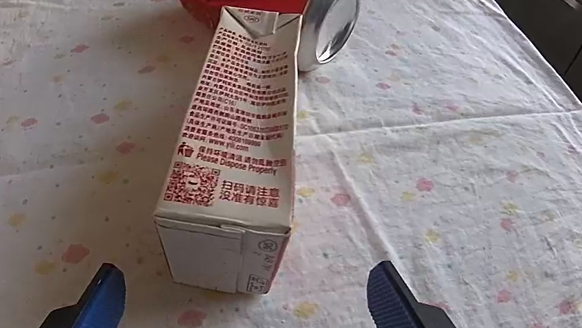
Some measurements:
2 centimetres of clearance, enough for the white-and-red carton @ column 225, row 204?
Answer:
Nope
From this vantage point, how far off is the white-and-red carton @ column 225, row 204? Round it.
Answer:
Maybe 10 centimetres.
